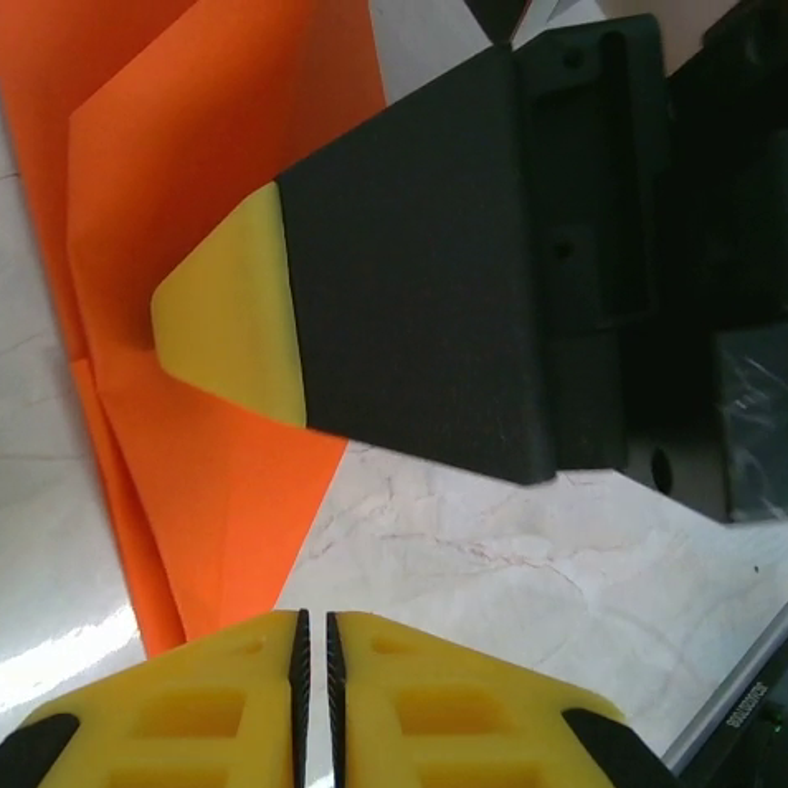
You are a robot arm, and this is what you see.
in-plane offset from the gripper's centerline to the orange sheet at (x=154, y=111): left: 31 millimetres, up: 67 millimetres
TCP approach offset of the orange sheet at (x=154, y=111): 69 millimetres
